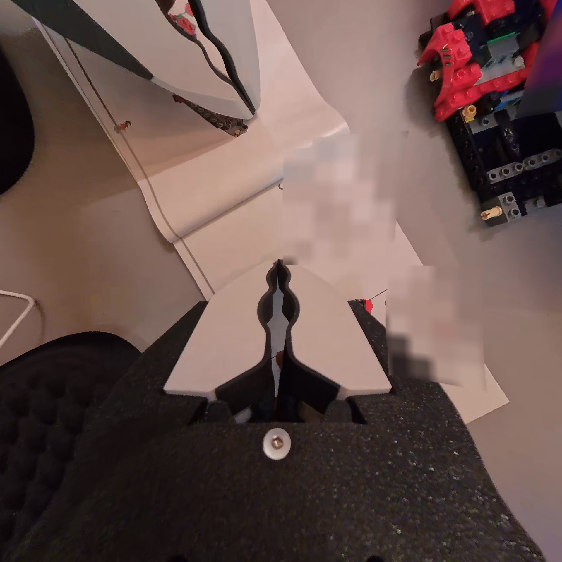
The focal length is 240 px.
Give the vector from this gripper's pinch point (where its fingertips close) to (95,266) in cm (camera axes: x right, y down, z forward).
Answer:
(-11.6, 0.0, 0.5)

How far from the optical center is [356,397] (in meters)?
0.063

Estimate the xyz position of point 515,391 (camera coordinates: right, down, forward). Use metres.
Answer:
(0.145, 0.069, 0.146)

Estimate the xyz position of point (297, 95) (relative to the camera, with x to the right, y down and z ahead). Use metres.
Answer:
(0.011, -0.118, 0.150)

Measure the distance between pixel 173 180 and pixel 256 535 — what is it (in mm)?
165

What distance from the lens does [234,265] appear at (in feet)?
0.486

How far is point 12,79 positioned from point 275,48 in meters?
0.167

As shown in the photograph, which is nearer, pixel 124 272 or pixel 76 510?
pixel 76 510

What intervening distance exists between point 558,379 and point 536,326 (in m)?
0.035

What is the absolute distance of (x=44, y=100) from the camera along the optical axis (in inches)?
5.93

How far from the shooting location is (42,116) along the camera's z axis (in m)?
0.151

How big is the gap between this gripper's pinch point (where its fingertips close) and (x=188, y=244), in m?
0.059

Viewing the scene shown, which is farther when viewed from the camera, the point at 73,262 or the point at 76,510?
the point at 73,262

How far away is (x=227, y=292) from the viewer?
3.95 inches

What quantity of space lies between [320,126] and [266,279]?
110 millimetres

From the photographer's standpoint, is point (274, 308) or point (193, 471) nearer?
point (193, 471)

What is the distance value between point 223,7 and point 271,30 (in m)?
0.066

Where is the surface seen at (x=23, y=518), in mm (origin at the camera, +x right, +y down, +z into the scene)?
(-140, 129, 128)

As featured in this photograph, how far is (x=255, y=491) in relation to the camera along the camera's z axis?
0.043 metres

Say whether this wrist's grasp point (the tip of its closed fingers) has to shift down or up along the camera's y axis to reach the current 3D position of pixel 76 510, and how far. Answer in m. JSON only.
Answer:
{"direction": "down", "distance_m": 0.053}

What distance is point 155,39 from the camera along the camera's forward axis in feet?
0.332

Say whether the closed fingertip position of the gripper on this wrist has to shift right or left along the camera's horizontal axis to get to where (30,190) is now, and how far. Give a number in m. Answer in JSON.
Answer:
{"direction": "left", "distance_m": 0.158}

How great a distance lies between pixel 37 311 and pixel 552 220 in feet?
1.078

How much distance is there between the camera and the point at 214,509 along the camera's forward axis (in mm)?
41

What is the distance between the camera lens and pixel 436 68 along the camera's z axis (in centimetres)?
14.3
